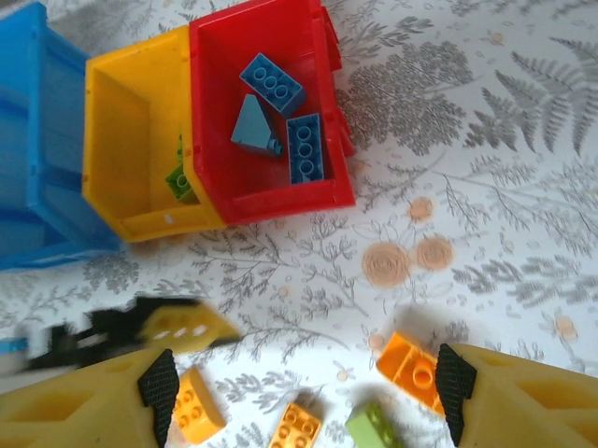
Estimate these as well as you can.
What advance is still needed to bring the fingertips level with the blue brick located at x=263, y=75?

12.5 inches

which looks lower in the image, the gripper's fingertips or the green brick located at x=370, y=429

the green brick located at x=370, y=429

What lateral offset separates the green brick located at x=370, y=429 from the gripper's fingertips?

right: 2.0 inches

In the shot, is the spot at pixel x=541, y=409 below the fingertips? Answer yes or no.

yes

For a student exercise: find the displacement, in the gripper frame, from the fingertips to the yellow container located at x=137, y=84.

left: 6.9 inches, up: 1.7 inches, forward: 13.7 inches

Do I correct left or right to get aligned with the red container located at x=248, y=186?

left

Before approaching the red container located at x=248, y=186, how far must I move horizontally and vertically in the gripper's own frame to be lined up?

left: 2.1 inches, down: 1.9 inches

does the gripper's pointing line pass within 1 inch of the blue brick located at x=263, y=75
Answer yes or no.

no

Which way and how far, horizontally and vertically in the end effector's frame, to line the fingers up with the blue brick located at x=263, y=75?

left: 1.5 inches, up: 2.1 inches

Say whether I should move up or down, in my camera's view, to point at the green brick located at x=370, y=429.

down

